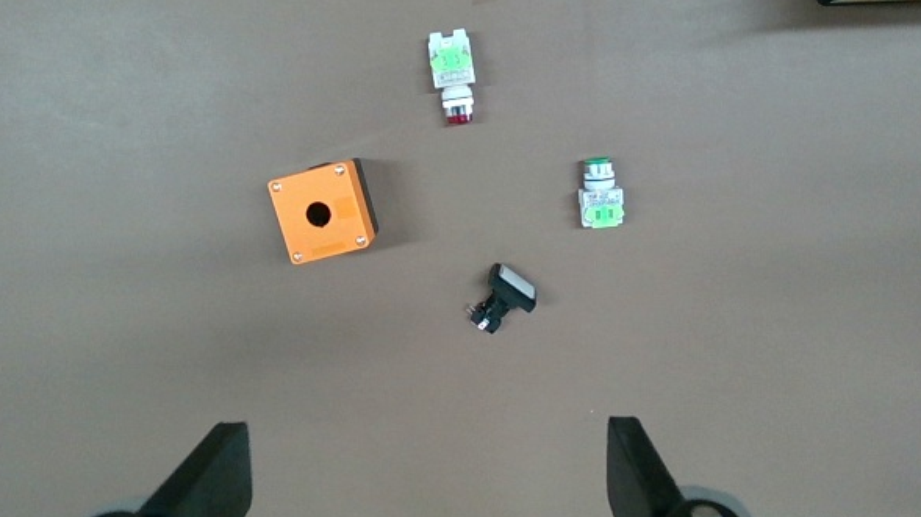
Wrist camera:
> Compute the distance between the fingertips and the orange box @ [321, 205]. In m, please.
Approx. 0.394 m
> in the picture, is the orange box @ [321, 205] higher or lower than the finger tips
Higher
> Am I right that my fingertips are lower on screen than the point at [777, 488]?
No
